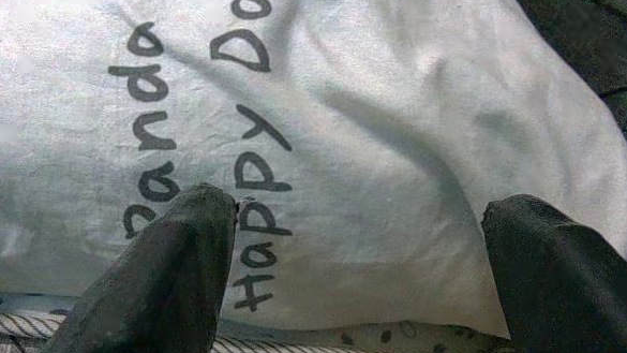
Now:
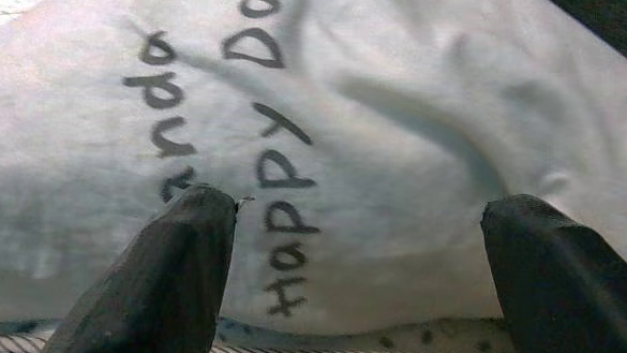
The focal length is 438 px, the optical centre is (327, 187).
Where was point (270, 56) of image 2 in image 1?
[257, 59]
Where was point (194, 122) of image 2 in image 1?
[177, 118]
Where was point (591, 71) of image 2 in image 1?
[560, 104]
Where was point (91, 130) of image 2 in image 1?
[72, 116]
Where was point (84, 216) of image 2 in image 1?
[58, 200]
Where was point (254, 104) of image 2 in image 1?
[238, 106]
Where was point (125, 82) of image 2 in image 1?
[110, 70]
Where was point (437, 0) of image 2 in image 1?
[425, 19]
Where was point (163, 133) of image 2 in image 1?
[145, 126]
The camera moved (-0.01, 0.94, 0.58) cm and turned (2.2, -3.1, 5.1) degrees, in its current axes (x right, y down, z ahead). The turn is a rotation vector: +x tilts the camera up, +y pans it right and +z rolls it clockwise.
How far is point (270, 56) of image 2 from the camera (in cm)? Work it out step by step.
Match in image 1: (257, 59)
Lens distortion: small
With the camera's turn undone = (257, 59) rotated by (-2.2, 3.1, -5.1) degrees = (272, 83)
Parallax in y = 83 − 56 = 27 px
Pixels from centre = 83 − 187 = -104 px
Depth = (focal length × move down − pixels from centre × move ahead) ÷ parallax = (438 × 0.94 − (-104) × 0.58) ÷ 27 = (411.72 − (-60.32)) ÷ 27 = 472.04 ÷ 27 = 17.5 cm
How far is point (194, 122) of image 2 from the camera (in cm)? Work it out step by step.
Match in image 1: (177, 118)
Lens distortion: small
With the camera's turn undone = (177, 118) rotated by (-2.2, 3.1, -5.1) degrees = (199, 148)
Parallax in y = 148 − 122 = 26 px
Pixels from centre = 148 − 187 = -39 px
Depth = (focal length × move down − pixels from centre × move ahead) ÷ parallax = (438 × 0.94 − (-39) × 0.58) ÷ 26 = (411.72 − (-22.62)) ÷ 26 = 434.34 ÷ 26 = 16.7 cm
